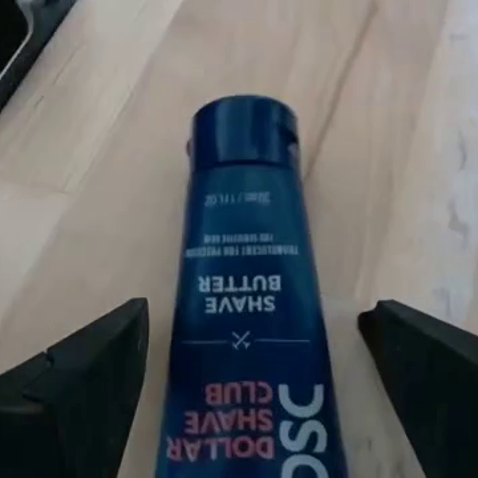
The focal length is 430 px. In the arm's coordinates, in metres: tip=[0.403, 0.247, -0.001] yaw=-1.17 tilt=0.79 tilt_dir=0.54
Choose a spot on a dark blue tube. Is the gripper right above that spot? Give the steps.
Dark blue tube: at (250, 412)
Going straight down, the gripper lands at: (257, 315)
Error right in the picture ~ -0.001 m
Error up in the picture ~ -0.023 m
Picture right, in the arm's axes = (cos(yaw), sin(yaw)) = (cos(-1.17), sin(-1.17)) = (0.390, -0.921)
Picture up, in the arm's axes = (-sin(yaw), cos(yaw)) = (0.921, 0.390)
Move = error right * picture right + error up * picture up = -0.001 * (0.390, -0.921) + (-0.023) * (0.921, 0.390) = (-0.022, -0.008) m
New position = tip + move = (0.403, 0.247) + (-0.022, -0.008) = (0.381, 0.239) m
Distance to move = sqrt((-0.022)**2 + (-0.008)**2) = 0.023 m
Lined up (within 0.02 m)? 0.023 >= 0.02, so no
